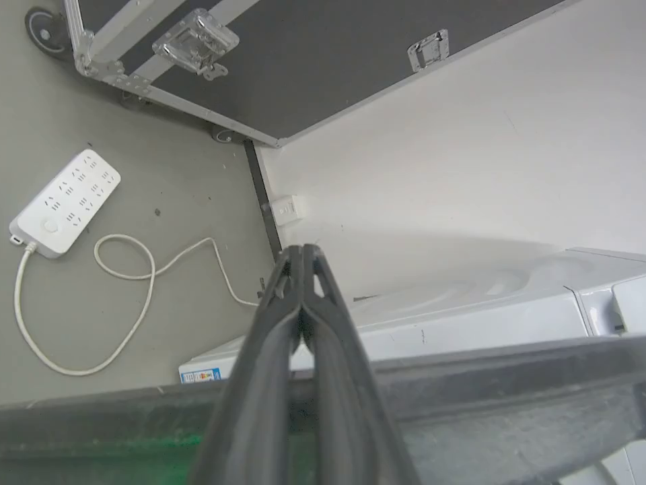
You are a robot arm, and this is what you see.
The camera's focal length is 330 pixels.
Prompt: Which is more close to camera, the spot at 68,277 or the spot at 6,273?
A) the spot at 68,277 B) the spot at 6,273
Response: B

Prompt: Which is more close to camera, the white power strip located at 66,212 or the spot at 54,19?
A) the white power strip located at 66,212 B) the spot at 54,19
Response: A

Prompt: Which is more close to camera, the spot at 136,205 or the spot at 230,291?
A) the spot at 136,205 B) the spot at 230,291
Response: A

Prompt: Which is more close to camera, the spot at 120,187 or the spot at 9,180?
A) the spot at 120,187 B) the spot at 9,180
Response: B

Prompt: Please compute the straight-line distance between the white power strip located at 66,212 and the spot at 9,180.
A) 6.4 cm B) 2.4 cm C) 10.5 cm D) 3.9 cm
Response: C

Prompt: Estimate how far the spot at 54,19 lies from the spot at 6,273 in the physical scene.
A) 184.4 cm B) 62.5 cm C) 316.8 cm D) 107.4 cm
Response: B

